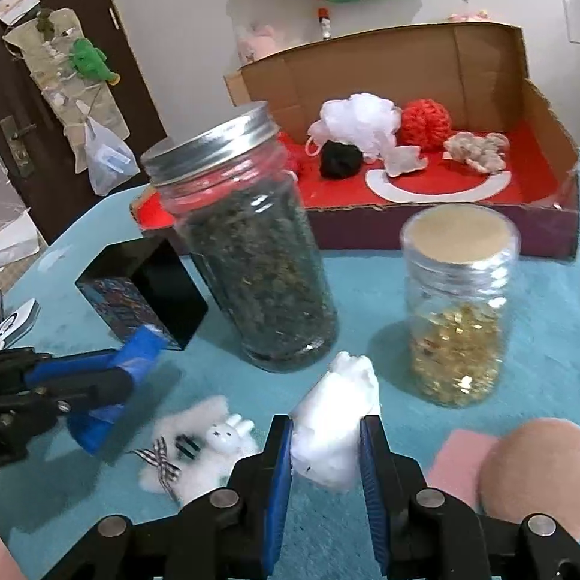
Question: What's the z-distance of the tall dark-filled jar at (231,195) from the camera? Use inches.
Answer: Roughly 5.1 in.

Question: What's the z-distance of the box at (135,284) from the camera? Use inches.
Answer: Roughly 7.6 in.

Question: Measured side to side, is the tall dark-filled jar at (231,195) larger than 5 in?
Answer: No.

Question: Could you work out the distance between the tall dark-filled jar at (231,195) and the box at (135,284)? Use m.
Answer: Roughly 0.100 m.

